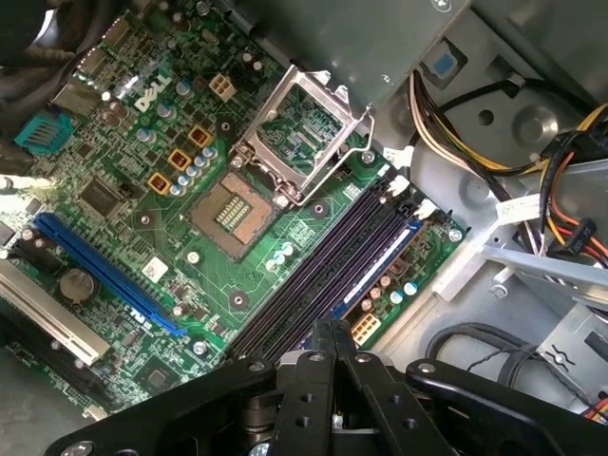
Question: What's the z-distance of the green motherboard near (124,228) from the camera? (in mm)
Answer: 227

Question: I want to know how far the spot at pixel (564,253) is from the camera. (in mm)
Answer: 208

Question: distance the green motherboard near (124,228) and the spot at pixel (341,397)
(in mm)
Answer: 171

